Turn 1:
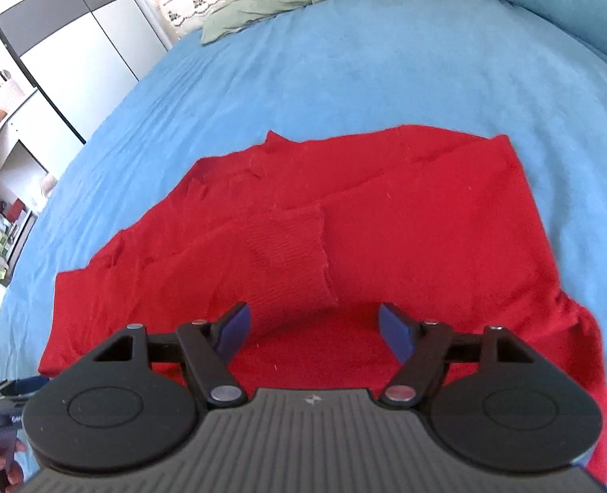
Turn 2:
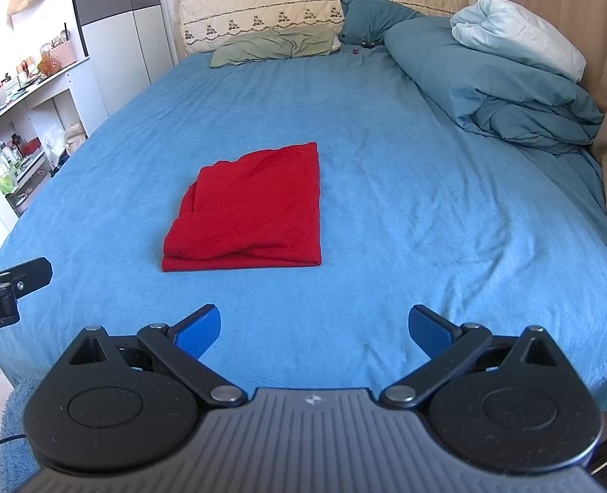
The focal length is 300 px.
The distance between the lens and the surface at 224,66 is 1.265 m.
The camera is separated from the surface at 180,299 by 0.395 m.
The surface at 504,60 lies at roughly 0.514 m from the camera.
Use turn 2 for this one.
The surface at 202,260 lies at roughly 0.424 m from the camera.
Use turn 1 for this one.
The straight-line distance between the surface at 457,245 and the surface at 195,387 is 0.145 m.
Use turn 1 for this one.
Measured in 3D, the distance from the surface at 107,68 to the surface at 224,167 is 1.286 m.
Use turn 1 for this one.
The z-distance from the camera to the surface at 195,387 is 0.063 m.
